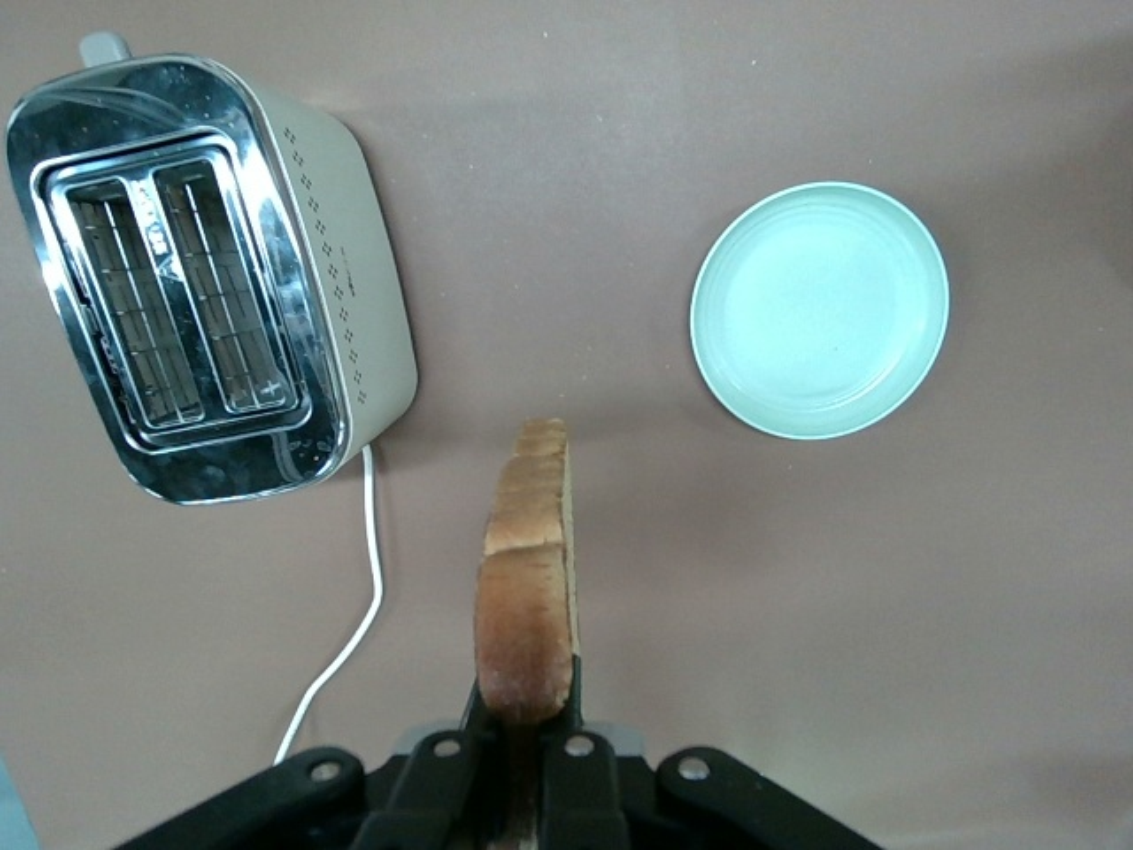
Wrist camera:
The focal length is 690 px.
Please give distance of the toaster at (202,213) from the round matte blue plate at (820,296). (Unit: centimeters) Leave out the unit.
43.9
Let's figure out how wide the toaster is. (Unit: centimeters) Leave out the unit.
22.1
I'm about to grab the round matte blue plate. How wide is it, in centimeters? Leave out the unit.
20.0
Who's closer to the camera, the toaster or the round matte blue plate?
toaster
